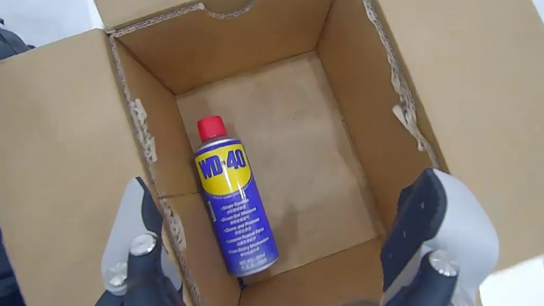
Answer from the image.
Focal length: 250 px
Planning a pinch grasp: is the can narrower than the 100 mm finger gap?
yes

What depth would a depth sensor at the camera report for the box? Roughly is fine.
approx. 208 mm

Tell me the distance from the viewpoint to the can. Roughly is fine.
approx. 292 mm

What is the Euclidean distance between the can at (x=231, y=193) and the box at (x=453, y=80)? Roughly is fine.
approx. 245 mm

Longest side of the can — how long? Roughly is fine.
approx. 194 mm

